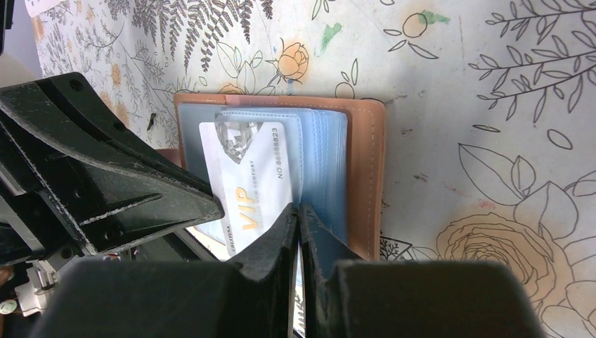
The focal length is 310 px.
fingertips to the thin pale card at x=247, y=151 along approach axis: 2.7 centimetres
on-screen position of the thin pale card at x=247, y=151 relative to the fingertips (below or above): above
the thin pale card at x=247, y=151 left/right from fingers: left: 2.7 centimetres
